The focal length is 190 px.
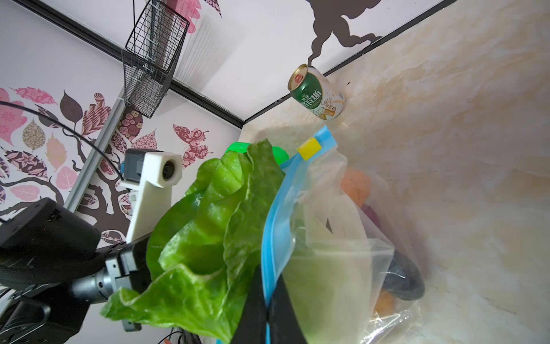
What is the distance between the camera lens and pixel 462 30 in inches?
10.66

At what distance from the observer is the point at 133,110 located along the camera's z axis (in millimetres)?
717

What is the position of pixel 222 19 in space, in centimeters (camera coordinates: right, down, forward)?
(-11.5, -34.8, 50.0)

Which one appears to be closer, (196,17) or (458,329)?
(458,329)

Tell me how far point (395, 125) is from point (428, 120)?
0.136 ft

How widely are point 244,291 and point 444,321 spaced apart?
23.6cm

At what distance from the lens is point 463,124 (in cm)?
23.3

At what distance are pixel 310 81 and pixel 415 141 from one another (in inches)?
7.46

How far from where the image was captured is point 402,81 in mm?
319

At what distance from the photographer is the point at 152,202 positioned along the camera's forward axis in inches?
7.72

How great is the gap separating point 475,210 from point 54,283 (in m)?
0.424

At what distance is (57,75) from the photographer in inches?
24.12

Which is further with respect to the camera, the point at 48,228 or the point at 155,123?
the point at 155,123

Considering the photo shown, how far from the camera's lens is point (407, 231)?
24.0 centimetres

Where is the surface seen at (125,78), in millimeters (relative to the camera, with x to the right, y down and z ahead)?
(-496, -280, 680)

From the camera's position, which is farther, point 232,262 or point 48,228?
point 48,228

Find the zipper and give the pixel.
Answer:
[279,208]

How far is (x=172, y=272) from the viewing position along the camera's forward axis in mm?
85
